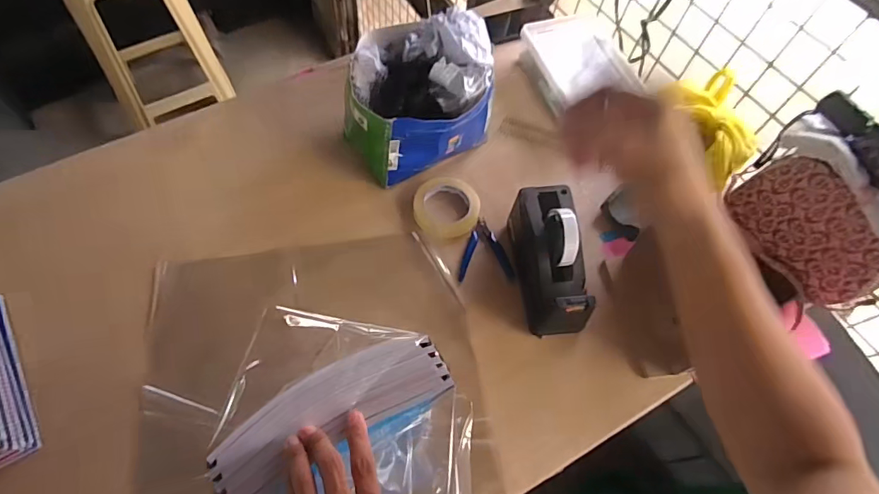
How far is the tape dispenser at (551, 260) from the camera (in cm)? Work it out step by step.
Opposite edges: (533, 187), (564, 334)
Actual size parallel to the image plane ≈ 21.5 cm
Size in the image = √((564 - 533)² + (334 - 187)²) = 150 px
Focal length ≈ 450 px
Depth = focal length · actual size / size in the image = 450 · 21.5 / 150 = 64.5 cm
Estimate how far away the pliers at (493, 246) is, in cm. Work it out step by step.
Opposite edges: (479, 220), (513, 280)
Actual size parallel to the image plane ≈ 10.8 cm
Size in the image = √((513 - 479)² + (280 - 220)²) = 69 px
Depth = focal length · actual size / size in the image = 450 · 10.8 / 69 = 70.4 cm
